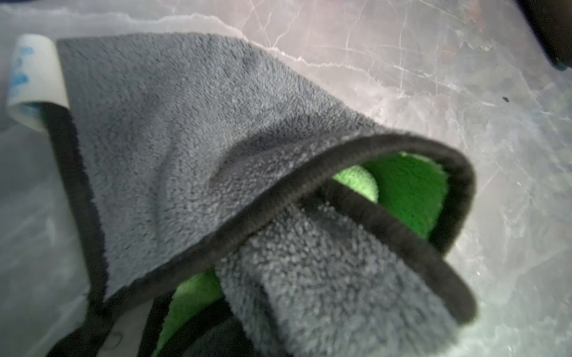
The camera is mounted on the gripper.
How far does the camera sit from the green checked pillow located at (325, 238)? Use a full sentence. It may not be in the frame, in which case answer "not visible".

not visible

Checking: how far is pixel (330, 61) from pixel (470, 53)? Use a full sentence.

A straight line from pixel (330, 61) to pixel (470, 53) would be 165 millimetres long.

Depth check: which is nearer the camera, pixel (255, 13) or the cloth located at (185, 139)? Use a full sentence. It may not be in the frame, in which case answer "not visible".

Between the cloth located at (185, 139) and pixel (255, 13), the nearer to the camera turns out to be the cloth located at (185, 139).

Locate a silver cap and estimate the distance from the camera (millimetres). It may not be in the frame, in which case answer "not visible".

not visible

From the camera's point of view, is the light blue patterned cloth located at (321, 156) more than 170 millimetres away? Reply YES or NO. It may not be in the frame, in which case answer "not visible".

not visible

